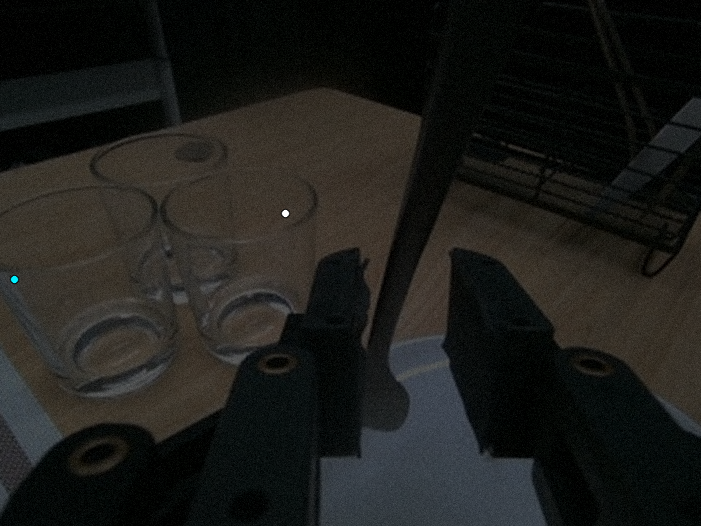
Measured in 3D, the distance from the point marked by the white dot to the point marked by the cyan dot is 4.9 inches.
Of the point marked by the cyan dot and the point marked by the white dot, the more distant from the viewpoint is the point marked by the white dot.
